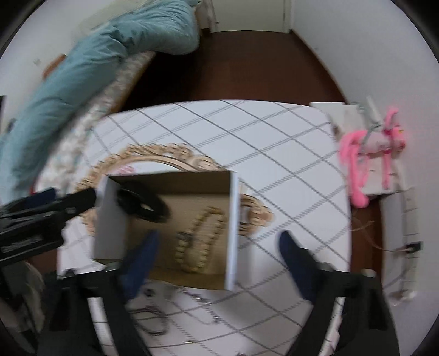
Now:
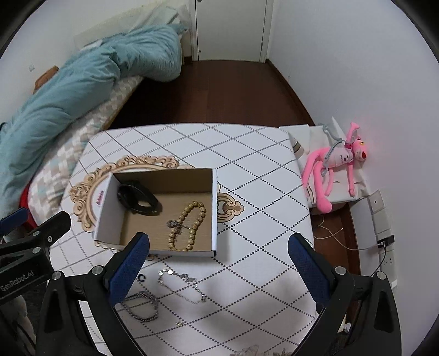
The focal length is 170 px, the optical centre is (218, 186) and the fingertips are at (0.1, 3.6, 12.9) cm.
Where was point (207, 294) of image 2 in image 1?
[221, 316]
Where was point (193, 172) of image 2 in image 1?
[206, 175]
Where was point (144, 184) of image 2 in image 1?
[148, 184]
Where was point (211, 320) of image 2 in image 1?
[223, 341]
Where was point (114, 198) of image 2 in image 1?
[113, 204]
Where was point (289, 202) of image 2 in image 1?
[328, 210]
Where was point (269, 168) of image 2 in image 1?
[307, 161]
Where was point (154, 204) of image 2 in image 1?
[160, 210]
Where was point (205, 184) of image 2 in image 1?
[224, 187]
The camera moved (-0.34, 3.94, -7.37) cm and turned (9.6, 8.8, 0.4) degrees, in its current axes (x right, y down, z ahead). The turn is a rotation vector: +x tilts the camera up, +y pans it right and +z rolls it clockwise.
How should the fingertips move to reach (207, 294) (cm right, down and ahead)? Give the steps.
Match in image 1: (221, 316)
Lens distortion: too large to triangulate
Depth ~ 22.0 cm
Right of the camera ~ -1.6 cm
Down from the camera ~ 16.5 cm
From the fingertips = (right, down, depth) - fingertips = (-1.6, 16.5, 22.0) - (0.1, 3.6, 12.9) = (-1.7, 12.9, 9.1) cm
Would closing now pinch that exact spot? no
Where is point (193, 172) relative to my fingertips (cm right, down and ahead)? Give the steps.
Match in image 1: (206, 175)
Lens distortion: small
With the camera's turn undone = (206, 175) rotated by (-9.6, -8.8, -0.4) degrees = (179, 204)
Disparity in y = 204 - 172 = 32 px
Pixels from centre = 204 - 186 = 18 px
Depth = (focal length * move down - pixels from centre * move ahead) / disparity = (170 * 3.94 - 18 * (-7.37)) / 32 = (669.8 - (-132.66)) / 32 = 802.46 / 32 = 25.1 cm
Right of the camera = (x - centre x) * depth / focal length = (193 - 218) * 25.1 / 170 = -3.7 cm
Down from the camera = (y - centre y) * depth / focal length = (172 - 186) * 25.1 / 170 = -2.1 cm
From the fingertips = (right, down, depth) - fingertips = (-3.7, -2.1, 25.1) - (0.1, 3.6, 12.9) = (-3.8, -5.7, 12.2) cm
Would closing now pinch that exact spot? no
